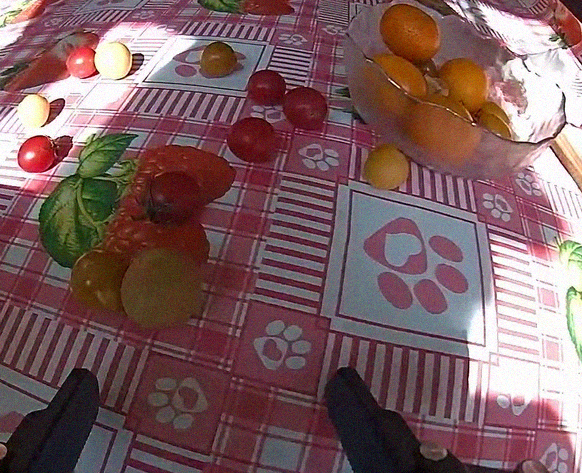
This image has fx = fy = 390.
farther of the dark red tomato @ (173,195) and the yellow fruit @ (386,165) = yellow fruit
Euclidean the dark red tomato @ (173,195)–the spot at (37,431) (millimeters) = 98
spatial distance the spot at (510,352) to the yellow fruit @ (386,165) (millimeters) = 95
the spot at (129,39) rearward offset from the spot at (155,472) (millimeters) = 143
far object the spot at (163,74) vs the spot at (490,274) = spot at (163,74)
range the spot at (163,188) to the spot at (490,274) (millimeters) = 144
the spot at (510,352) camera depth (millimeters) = 136
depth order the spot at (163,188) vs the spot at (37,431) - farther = spot at (163,188)
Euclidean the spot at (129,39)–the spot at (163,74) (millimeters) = 68
